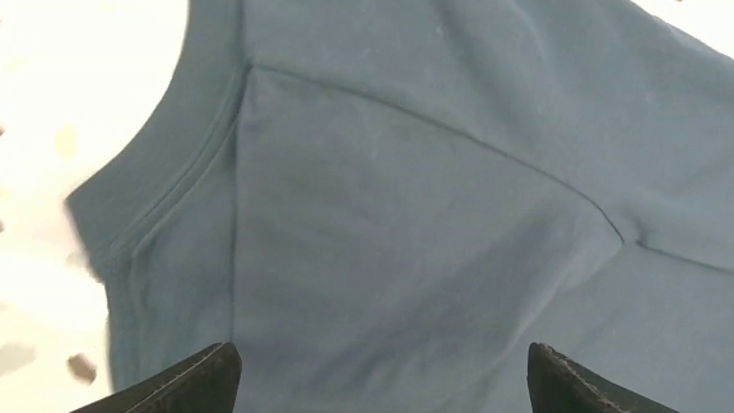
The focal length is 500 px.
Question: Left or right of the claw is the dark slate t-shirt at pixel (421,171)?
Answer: Right

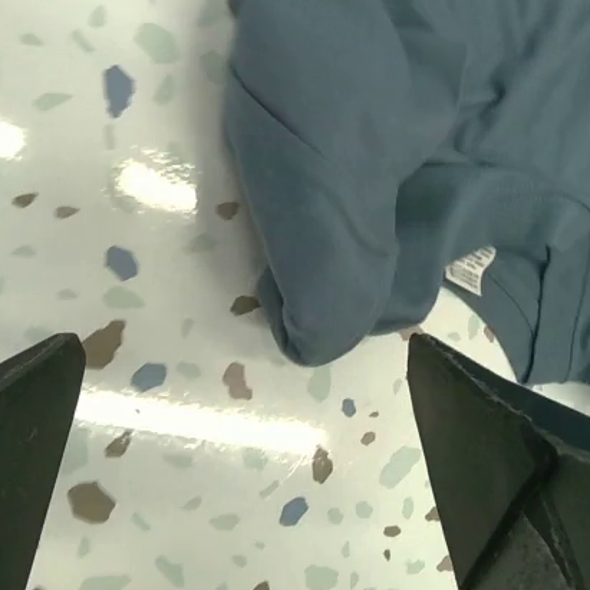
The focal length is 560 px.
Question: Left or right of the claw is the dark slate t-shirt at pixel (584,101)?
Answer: Right

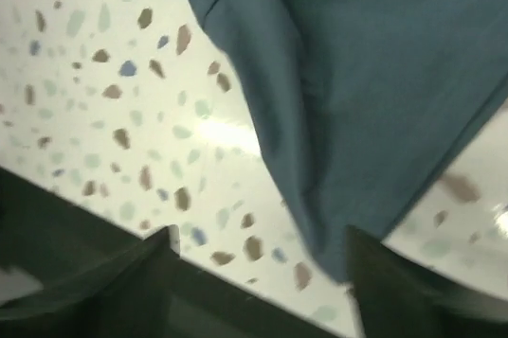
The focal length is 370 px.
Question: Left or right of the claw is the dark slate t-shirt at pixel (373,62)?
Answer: Right

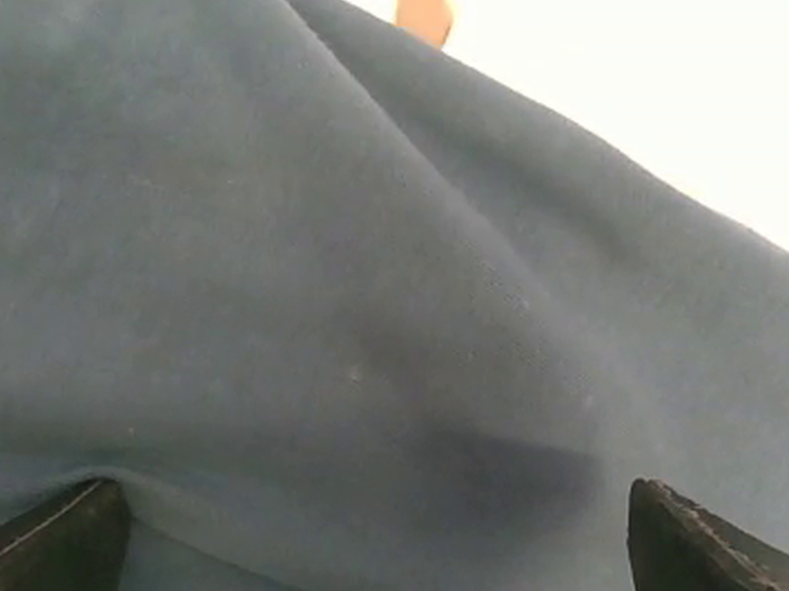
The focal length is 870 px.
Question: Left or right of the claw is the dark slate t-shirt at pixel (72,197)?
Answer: Left

